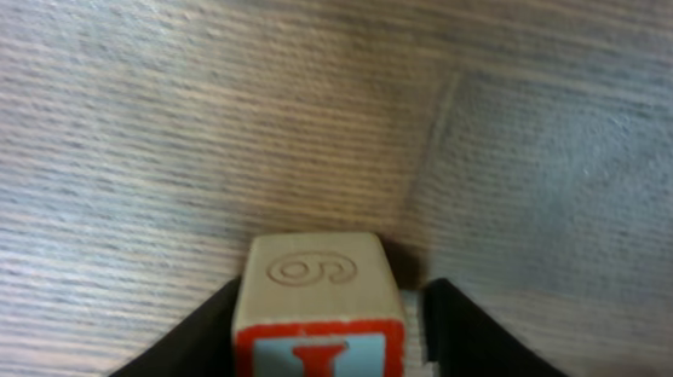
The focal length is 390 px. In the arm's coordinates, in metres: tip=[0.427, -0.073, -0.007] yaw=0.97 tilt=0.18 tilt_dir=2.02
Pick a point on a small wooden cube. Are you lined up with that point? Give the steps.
Small wooden cube: at (318, 317)
Spot straight below the gripper: (336, 285)
Error right in the picture ≈ -0.005 m
Error up in the picture ≈ 0.014 m (measured in the arm's xy plane; from this camera angle, the point appears below the landing spot)
Picture right, in the arm's axes = (cos(yaw), sin(yaw)) = (cos(0.97), sin(0.97)) = (0.565, 0.825)
Picture up, in the arm's axes = (-sin(yaw), cos(yaw)) = (-0.825, 0.565)
Move = error right × picture right + error up × picture up = -0.005 × (0.565, 0.825) + 0.014 × (-0.825, 0.565) = (-0.014, 0.004) m
Goal = tip + move = (0.427, -0.073) + (-0.014, 0.004) = (0.413, -0.069) m
Distance to move = √((-0.014)² + 0.004²) = 0.015 m
Lined up (within 0.02 m)? 0.015 < 0.02, so yes
